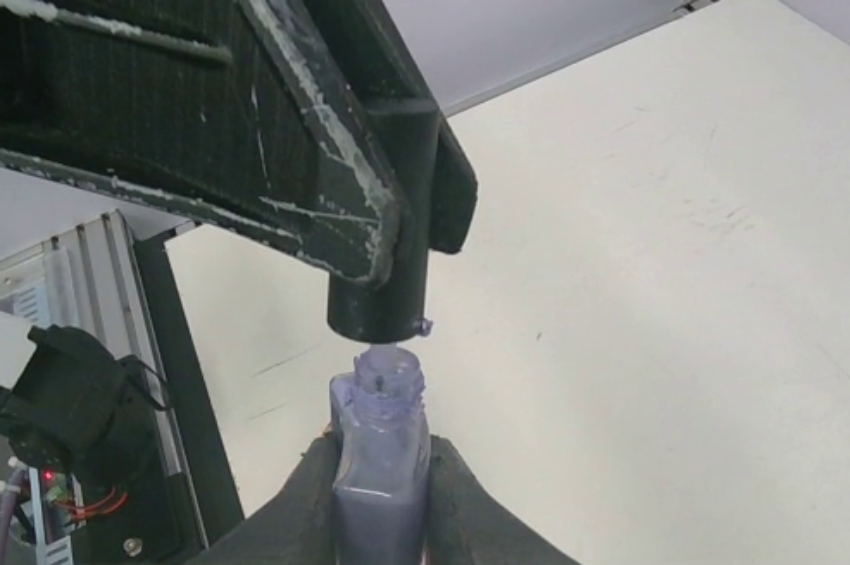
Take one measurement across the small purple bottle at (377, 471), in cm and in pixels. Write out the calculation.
Physical size ≈ 1.6 cm
Endpoints: (339, 473), (428, 470)
Size in pixels = √((428 - 339)² + (473 - 470)²) = 89 px
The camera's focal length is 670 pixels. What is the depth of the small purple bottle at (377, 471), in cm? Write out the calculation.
Depth = focal length · physical size / size in pixels = 670 · 1.6 / 89 = 12.0 cm
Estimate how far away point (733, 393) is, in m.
0.492
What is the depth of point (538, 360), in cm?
53.7
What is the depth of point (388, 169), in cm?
9.0
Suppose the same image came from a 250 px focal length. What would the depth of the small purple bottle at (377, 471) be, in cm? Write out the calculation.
Depth = focal length · physical size / size in pixels = 250 · 1.6 / 89 = 4.5 cm
